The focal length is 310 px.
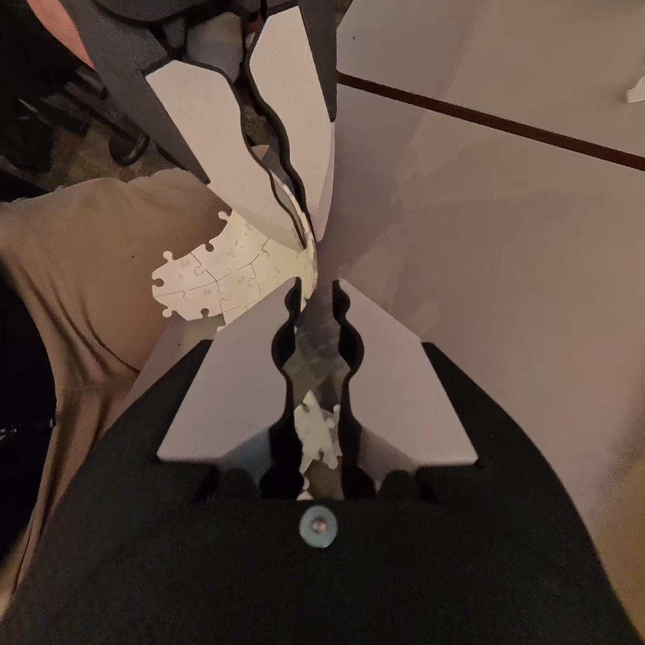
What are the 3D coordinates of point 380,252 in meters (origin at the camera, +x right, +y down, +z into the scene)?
(0.035, -0.042, 0.184)

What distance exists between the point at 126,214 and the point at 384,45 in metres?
0.278

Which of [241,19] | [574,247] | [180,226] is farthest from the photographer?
[180,226]

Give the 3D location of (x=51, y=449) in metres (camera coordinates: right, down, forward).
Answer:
(-0.260, 0.120, 0.300)

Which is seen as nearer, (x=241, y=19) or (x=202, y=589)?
(x=202, y=589)

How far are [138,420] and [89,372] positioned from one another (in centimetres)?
34.1

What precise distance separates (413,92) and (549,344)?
0.174 m

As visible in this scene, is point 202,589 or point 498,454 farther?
point 498,454

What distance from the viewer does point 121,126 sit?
1366 mm

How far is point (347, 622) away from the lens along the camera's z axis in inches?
1.66

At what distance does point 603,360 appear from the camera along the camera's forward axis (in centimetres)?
14.2

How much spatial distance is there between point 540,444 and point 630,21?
0.724 feet

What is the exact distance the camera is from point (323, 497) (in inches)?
7.12

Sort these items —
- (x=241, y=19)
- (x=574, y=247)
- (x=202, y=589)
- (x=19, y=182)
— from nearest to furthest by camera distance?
(x=202, y=589), (x=241, y=19), (x=574, y=247), (x=19, y=182)

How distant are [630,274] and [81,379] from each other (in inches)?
17.37

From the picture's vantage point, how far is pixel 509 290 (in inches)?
6.22

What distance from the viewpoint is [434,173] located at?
0.177 metres

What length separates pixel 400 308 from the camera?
177 mm

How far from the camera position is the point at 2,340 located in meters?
0.274

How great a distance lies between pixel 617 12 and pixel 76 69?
7.305 feet

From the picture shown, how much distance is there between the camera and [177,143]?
0.122 metres

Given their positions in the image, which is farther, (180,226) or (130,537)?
(180,226)

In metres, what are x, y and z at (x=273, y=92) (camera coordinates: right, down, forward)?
(-0.020, -0.095, 0.124)
